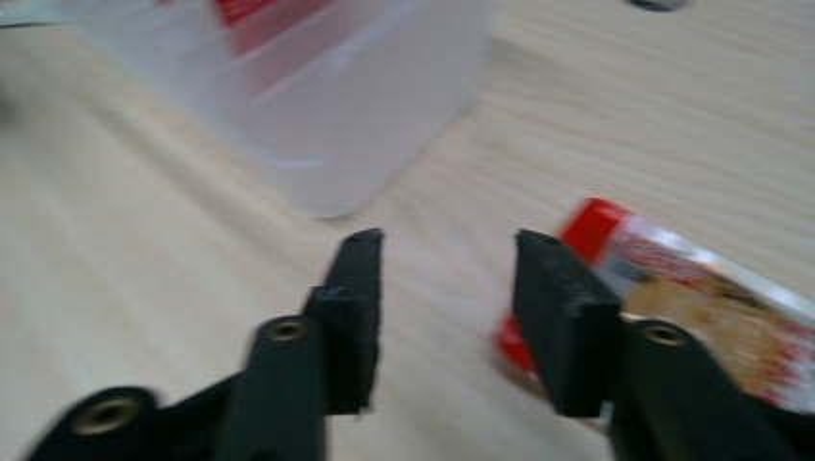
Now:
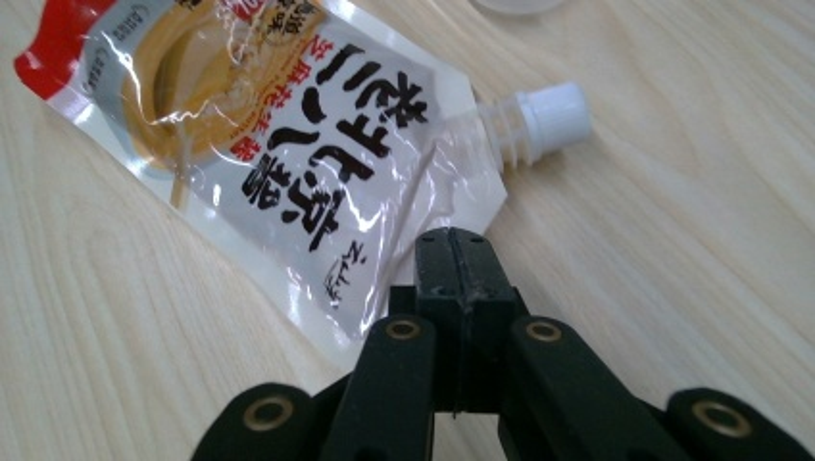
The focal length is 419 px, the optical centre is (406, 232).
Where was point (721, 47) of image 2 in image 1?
[471, 207]
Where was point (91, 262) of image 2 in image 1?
out of view
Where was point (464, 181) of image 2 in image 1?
hidden
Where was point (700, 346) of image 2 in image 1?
[505, 423]
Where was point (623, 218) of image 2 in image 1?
[433, 341]
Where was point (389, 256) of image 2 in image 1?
hidden
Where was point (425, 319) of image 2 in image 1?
on the gripper
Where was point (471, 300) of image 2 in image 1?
on the gripper
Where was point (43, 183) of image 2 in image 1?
out of view
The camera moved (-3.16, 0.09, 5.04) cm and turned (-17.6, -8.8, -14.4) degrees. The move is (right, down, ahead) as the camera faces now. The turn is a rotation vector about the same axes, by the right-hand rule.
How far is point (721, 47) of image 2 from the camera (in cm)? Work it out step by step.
Match in image 1: (471, 207)
Lens distortion: small
Without the rotation = (471, 207) rotated by (17.6, 8.8, 14.4) degrees = (567, 97)
Disparity in x = 567 - 721 = -154 px
Pixels from centre = 567 - 406 = 161 px
Depth = (focal length · move right - pixels from centre · move ahead) / disparity = (419 · (-3.16) - 161 · 5.04) / (-154) = (-1324.04 - 811.44) / (-154) = -2135.48 / (-154) = 13.9 cm
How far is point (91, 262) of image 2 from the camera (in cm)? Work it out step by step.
Match in image 1: out of view, so can't triangulate
Depth by eye ≈ 13.4 cm
